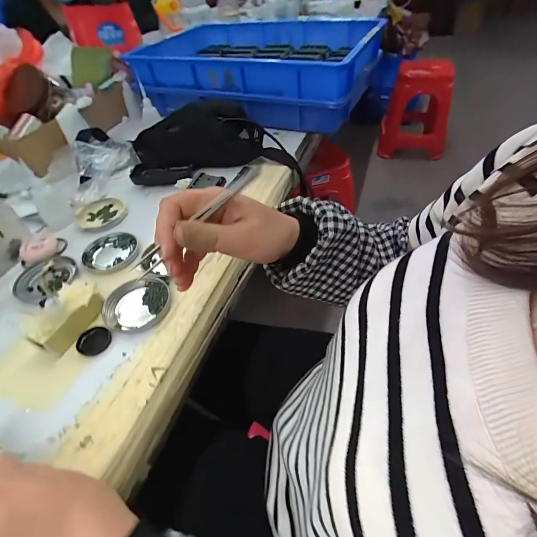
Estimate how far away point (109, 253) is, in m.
0.452
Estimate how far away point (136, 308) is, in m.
0.378
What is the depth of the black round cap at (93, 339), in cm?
35.5
